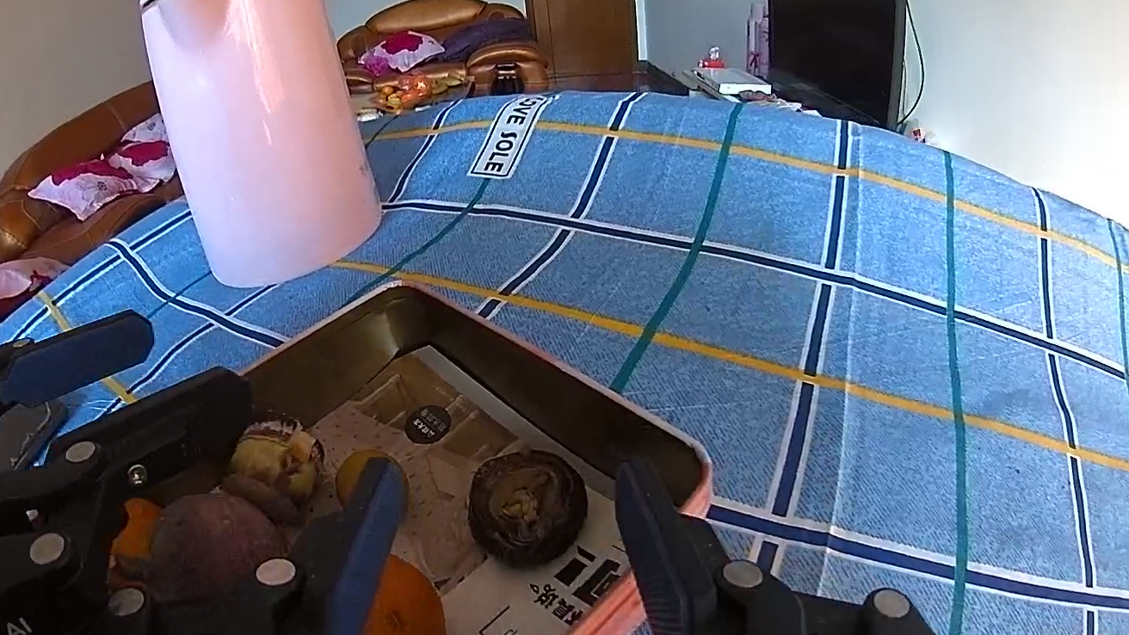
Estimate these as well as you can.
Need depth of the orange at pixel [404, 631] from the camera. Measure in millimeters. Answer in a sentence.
The orange at pixel [404, 631] appears at a camera distance of 116 mm.

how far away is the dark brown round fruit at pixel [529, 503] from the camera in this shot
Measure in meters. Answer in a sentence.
Seen from the camera, the dark brown round fruit at pixel [529, 503] lies at a depth of 0.148 m.

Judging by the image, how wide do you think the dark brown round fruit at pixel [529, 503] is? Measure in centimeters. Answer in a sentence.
The width of the dark brown round fruit at pixel [529, 503] is 3.7 cm.

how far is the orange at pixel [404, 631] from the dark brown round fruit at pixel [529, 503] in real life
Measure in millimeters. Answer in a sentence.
The distance of the dark brown round fruit at pixel [529, 503] from the orange at pixel [404, 631] is about 52 mm.

